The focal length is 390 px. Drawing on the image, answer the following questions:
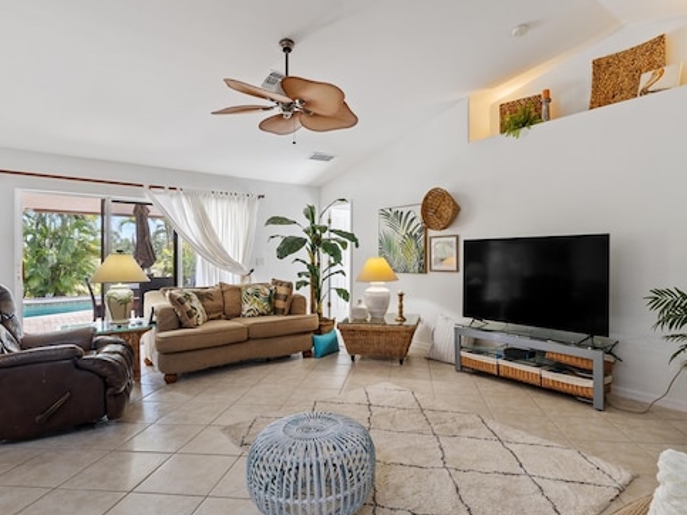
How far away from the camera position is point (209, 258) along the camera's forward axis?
5725mm

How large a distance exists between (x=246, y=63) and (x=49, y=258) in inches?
138

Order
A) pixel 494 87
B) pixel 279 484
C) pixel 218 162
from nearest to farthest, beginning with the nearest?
pixel 279 484
pixel 494 87
pixel 218 162

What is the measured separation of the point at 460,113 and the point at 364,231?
2130mm

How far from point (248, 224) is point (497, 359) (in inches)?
158

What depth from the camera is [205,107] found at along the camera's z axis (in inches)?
157

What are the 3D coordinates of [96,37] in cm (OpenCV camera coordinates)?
(-174, -156, 290)

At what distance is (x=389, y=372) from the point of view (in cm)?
418

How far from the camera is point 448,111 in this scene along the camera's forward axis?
4.71 m

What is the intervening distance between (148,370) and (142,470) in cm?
231

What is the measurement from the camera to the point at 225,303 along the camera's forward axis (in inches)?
190

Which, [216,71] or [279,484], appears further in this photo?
[216,71]

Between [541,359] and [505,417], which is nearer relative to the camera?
[505,417]

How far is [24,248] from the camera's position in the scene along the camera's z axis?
15.5 feet

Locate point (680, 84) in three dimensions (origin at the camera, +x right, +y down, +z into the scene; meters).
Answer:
(2.80, -1.43, 3.06)

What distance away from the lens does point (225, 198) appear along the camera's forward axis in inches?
232

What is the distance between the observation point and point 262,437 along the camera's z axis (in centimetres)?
191

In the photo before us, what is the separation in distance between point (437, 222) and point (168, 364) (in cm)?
327

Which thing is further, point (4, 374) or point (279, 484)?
point (4, 374)

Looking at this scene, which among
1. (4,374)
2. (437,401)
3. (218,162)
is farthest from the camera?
(218,162)

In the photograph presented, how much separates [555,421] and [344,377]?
6.40ft

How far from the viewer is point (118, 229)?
5.33 metres

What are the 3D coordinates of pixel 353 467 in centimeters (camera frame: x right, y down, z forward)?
(5, 94, 177)
